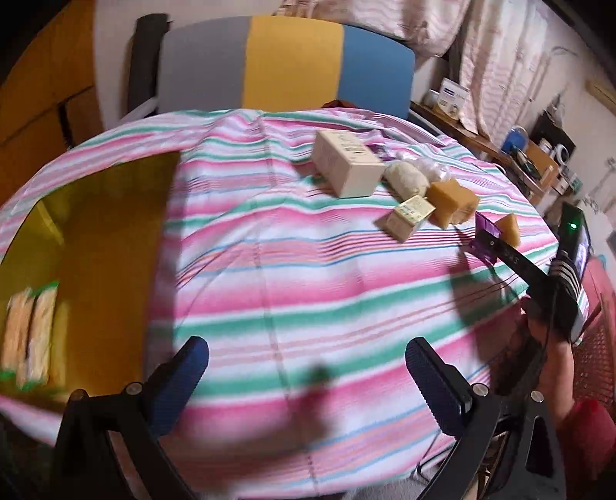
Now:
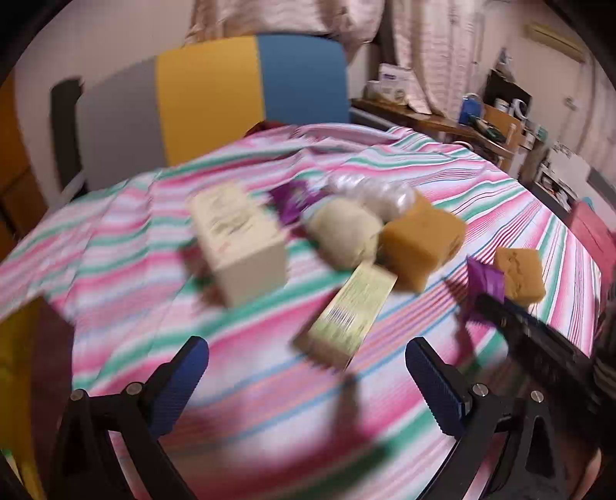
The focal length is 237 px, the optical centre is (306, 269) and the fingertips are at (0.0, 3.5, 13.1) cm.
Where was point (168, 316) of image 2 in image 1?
[294, 190]
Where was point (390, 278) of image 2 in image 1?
[432, 206]
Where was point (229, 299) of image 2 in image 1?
[339, 191]
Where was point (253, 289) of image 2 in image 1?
[355, 190]
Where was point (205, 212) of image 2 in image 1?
[335, 139]
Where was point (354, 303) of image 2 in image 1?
[414, 206]
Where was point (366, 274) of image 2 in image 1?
[420, 199]
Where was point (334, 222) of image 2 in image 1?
[403, 171]
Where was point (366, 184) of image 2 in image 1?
[423, 160]
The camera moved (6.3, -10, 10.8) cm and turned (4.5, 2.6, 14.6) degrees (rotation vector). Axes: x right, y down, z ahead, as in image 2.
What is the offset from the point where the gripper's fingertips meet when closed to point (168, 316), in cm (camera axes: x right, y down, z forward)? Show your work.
In image 1: (294, 190)
Lens distortion: too large to triangulate
Depth ≈ 15.8 cm
Right of the camera ≈ -10.6 cm
Down from the camera ≈ 3.7 cm
From the fingertips = (right, down, depth) - fingertips = (-10.6, 3.7, 15.8) - (0.0, 3.5, 13.1) = (-10.6, 0.2, 2.7) cm
Between the fingers? no
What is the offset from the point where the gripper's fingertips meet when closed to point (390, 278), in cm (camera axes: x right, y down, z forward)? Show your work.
In image 1: (432, 206)
Lens distortion: too large to triangulate
Depth ≈ 16.3 cm
Right of the camera ≈ 6.1 cm
Down from the camera ≈ 0.7 cm
From the fingertips = (right, down, depth) - fingertips = (6.1, 0.7, 16.3) - (0.0, 3.5, 13.1) = (6.1, -2.8, 3.2) cm
Between the fingers? no
